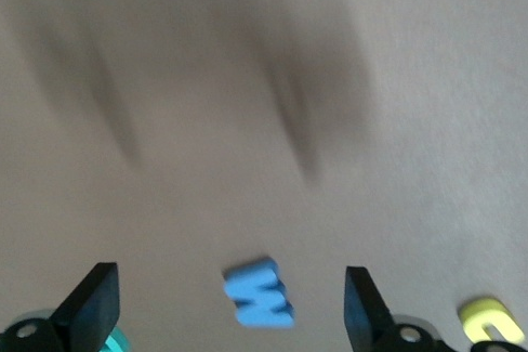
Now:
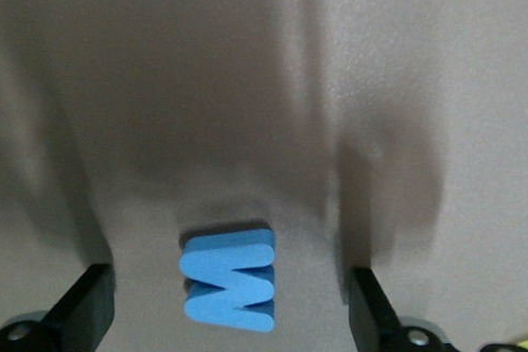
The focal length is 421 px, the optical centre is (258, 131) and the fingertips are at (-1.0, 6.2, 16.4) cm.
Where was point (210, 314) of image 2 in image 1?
[254, 321]
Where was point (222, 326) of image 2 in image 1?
[263, 328]
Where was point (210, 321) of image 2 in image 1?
[255, 325]
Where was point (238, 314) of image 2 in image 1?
[269, 318]
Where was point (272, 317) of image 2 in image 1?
[291, 317]
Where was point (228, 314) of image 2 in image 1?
[264, 319]
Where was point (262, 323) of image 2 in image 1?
[286, 322]
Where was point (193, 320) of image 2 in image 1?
[247, 327]
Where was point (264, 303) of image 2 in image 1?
[283, 308]
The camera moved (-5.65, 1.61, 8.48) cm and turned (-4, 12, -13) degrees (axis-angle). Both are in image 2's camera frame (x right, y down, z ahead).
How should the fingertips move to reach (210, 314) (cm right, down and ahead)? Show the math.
Same point in image 1: (254, 321)
Lens distortion: small
With the camera's turn undone = (254, 321) rotated by (4, -12, 13) degrees = (126, 277)
Shift in x = 126 - 210 = -84 px
Pixels from centre = 126 - 258 = -132 px
Depth = (focal length * move right - pixels from centre * move ahead) / shift = (421 * (-5.65) - (-132) * 8.48) / (-84) = (-2378.65 - (-1119.36)) / (-84) = -1259.29 / (-84) = 15.0 cm
Right of the camera = (x - centre x) * depth / focal length = (210 - 258) * 15.0 / 421 = -1.7 cm
Down from the camera = (y - centre y) * depth / focal length = (314 - 131) * 15.0 / 421 = 6.5 cm
Offset = (right, down, depth) - fingertips = (-1.7, 6.5, 15.0) - (-1.0, 6.2, 16.4) = (-0.7, 0.3, -1.4) cm
Between the fingers? yes
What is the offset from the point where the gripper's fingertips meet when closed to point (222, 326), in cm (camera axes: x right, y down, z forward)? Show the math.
Same point in image 1: (263, 328)
Lens distortion: small
With the camera's turn undone = (263, 328) rotated by (4, -12, 13) degrees = (134, 285)
Shift in x = 134 - 222 = -88 px
Pixels from centre = 134 - 258 = -124 px
Depth = (focal length * move right - pixels from centre * move ahead) / shift = (421 * (-5.65) - (-124) * 8.48) / (-88) = (-2378.65 - (-1051.52)) / (-88) = -1327.13 / (-88) = 15.1 cm
Right of the camera = (x - centre x) * depth / focal length = (222 - 258) * 15.1 / 421 = -1.3 cm
Down from the camera = (y - centre y) * depth / focal length = (326 - 131) * 15.1 / 421 = 7.0 cm
Offset = (right, down, depth) - fingertips = (-1.3, 7.0, 15.1) - (-1.0, 6.2, 16.4) = (-0.3, 0.8, -1.3) cm
Between the fingers? yes
